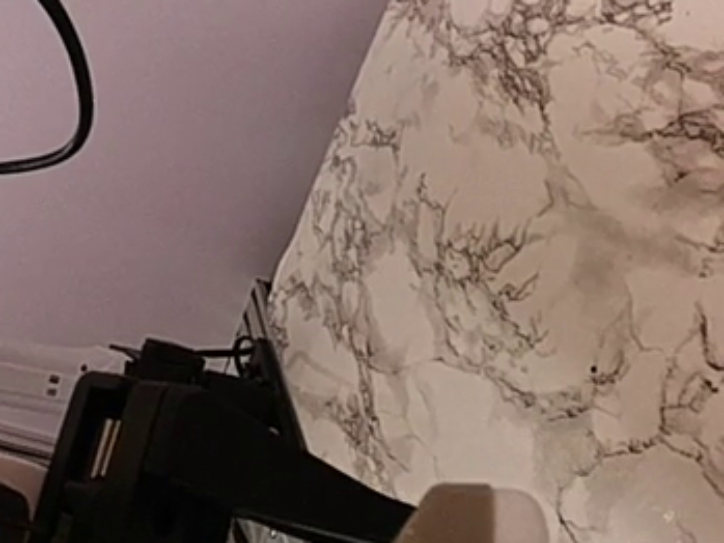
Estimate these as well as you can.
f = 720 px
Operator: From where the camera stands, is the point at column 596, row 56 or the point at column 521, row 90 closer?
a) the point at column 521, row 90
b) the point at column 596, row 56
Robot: b
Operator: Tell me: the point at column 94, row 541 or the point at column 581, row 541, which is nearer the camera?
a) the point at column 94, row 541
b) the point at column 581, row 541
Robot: a
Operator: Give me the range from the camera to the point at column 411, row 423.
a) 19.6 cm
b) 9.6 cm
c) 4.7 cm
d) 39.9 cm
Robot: d
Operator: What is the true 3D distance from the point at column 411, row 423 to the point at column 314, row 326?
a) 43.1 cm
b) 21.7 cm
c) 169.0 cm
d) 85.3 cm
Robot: b
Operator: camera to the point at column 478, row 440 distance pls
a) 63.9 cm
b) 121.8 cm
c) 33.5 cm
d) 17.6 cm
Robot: c
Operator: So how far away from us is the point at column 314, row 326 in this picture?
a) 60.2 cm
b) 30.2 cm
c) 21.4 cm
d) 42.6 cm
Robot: a
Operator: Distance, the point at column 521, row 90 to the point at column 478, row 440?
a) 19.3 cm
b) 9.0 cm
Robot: a
